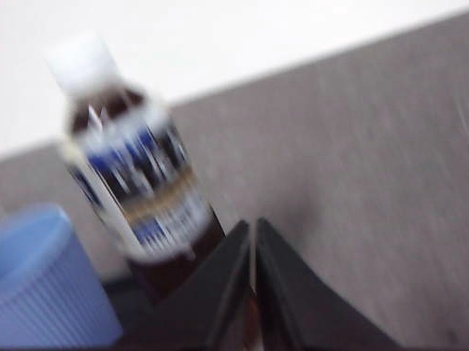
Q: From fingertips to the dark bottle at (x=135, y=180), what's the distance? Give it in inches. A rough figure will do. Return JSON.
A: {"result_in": 4}
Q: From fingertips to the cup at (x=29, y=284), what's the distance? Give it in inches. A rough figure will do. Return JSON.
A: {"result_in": 7}
